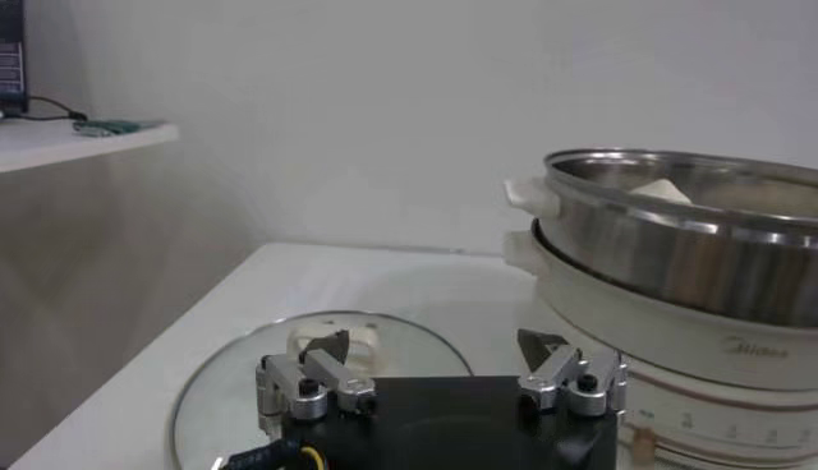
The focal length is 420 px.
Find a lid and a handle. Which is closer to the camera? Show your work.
Lid: pixel (396, 348), depth ≈ 48.0 cm
Handle: pixel (529, 196), depth ≈ 38.0 cm
Comparison: 38.0 < 48.0
Answer: handle
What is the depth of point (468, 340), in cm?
50.5
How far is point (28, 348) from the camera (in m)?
0.909
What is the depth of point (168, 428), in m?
0.364
